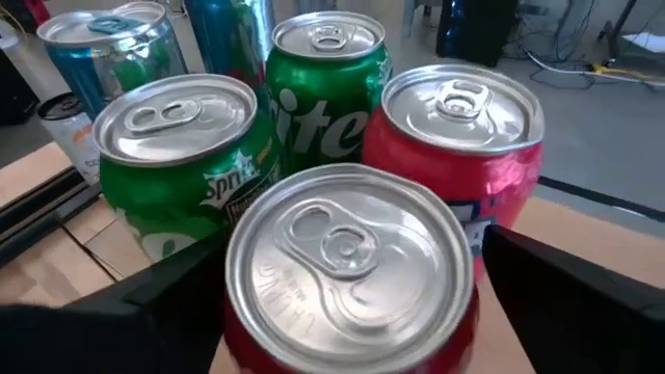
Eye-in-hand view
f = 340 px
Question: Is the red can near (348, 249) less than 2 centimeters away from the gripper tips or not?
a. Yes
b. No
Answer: b. No

